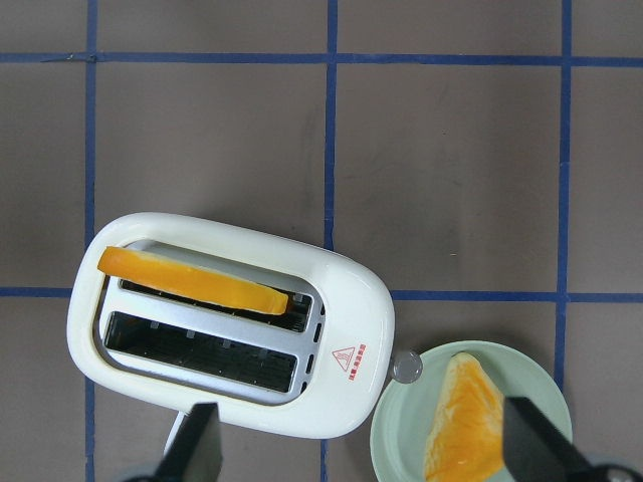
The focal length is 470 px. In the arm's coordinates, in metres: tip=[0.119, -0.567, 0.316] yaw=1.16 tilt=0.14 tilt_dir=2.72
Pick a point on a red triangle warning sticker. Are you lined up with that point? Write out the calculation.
Red triangle warning sticker: pixel (343, 355)
Going straight down, the gripper lands at: (342, 334)
Offset right in the picture ~ 0.000 m
Offset up in the picture ~ -0.014 m
Picture right, in the arm's axes = (cos(yaw), sin(yaw)) = (cos(1.16), sin(1.16)) = (0.399, 0.917)
Picture up, in the arm's axes = (-sin(yaw), cos(yaw)) = (-0.917, 0.399)
Move = offset right * picture right + offset up * picture up = 0.000 * (0.399, 0.917) + (-0.014) * (-0.917, 0.399) = (0.013, -0.006) m
Goal = tip + move = (0.119, -0.567) + (0.013, -0.006) = (0.132, -0.573) m
Length of the move = sqrt(0.013**2 + (-0.006)**2) = 0.014 m
Lined up (within 0.02 m)? 0.014 < 0.02, so yes
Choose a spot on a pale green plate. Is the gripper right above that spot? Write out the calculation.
Pale green plate: pixel (403, 417)
Going straight down, the gripper lands at: (342, 334)
Offset right in the picture ~ 0.065 m
Offset up in the picture ~ -0.115 m
Picture right, in the arm's axes = (cos(yaw), sin(yaw)) = (cos(1.16), sin(1.16)) = (0.399, 0.917)
Picture up, in the arm's axes = (-sin(yaw), cos(yaw)) = (-0.917, 0.399)
Move = offset right * picture right + offset up * picture up = 0.065 * (0.399, 0.917) + (-0.115) * (-0.917, 0.399) = (0.131, 0.014) m
Goal = tip + move = (0.119, -0.567) + (0.131, 0.014) = (0.250, -0.553) m
Length of the move = sqrt(0.131**2 + 0.014**2) = 0.132 m
Lined up (within 0.02 m)? 0.132 >= 0.02, so no
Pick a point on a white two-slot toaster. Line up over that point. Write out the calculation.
White two-slot toaster: pixel (299, 372)
Going straight down, the gripper lands at: (342, 334)
Offset right in the picture ~ -0.030 m
Offset up in the picture ~ -0.025 m
Picture right, in the arm's axes = (cos(yaw), sin(yaw)) = (cos(1.16), sin(1.16)) = (0.399, 0.917)
Picture up, in the arm's axes = (-sin(yaw), cos(yaw)) = (-0.917, 0.399)
Move = offset right * picture right + offset up * picture up = -0.030 * (0.399, 0.917) + (-0.025) * (-0.917, 0.399) = (0.011, -0.037) m
Goal = tip + move = (0.119, -0.567) + (0.011, -0.037) = (0.130, -0.604) m
Length of the move = sqrt(0.011**2 + (-0.037)**2) = 0.039 m
Already lined up (within 0.02 m)? 0.039 >= 0.02, so no
